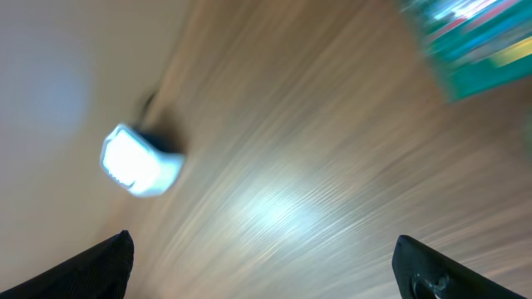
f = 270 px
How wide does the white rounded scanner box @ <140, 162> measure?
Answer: 151 mm
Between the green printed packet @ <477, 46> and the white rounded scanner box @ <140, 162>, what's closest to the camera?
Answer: The green printed packet
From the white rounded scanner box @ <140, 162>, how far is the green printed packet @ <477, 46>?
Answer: 489 mm
